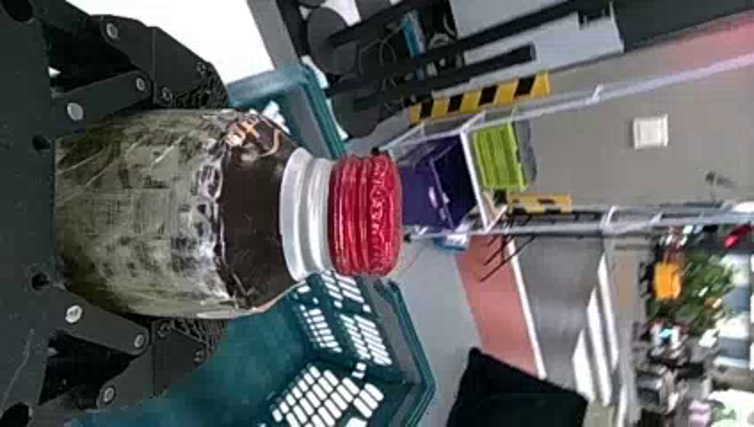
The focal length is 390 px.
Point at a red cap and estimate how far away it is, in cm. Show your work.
Location: (365, 216)
Opposite edges: (365, 157), (365, 274)
Size in pixels = 274 - 157 = 117 px
Physical size: about 4.1 cm
Depth = focal length * physical size / size in pixels = 390 * 4.1 / 117 = 13.7 cm
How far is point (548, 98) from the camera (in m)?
1.829
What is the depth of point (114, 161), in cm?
12.5
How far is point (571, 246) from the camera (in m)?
3.601
